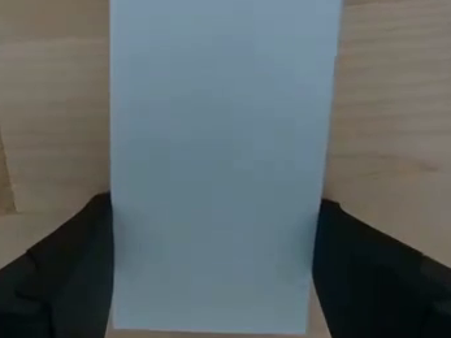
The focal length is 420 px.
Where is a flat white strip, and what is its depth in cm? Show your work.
Location: (229, 105)
Edge pixels: (111, 122), (329, 122)
Span in pixels = 329 - 111 = 218 px
Actual span ≈ 4.7 cm
Depth = focal length * actual span / span in pixels = 420 * 4.7 / 218 = 9.1 cm
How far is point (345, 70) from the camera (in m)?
0.097
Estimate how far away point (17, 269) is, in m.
0.068
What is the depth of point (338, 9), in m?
0.084
